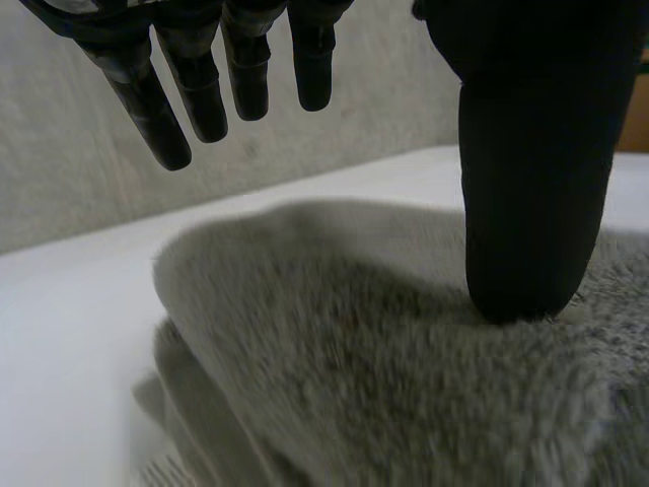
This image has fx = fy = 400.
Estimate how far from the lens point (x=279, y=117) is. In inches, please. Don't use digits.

twenty-seven inches

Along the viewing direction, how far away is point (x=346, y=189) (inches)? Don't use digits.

twenty-three inches

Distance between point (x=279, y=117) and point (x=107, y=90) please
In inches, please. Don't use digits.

ten inches

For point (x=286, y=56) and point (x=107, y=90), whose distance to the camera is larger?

point (x=286, y=56)

